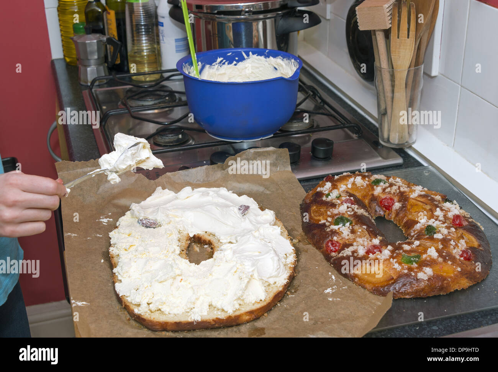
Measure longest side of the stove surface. 0.63 m
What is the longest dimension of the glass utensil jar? 0.14 m
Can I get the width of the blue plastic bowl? 0.20 m
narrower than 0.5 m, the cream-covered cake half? yes
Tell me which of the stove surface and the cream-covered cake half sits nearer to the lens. the cream-covered cake half
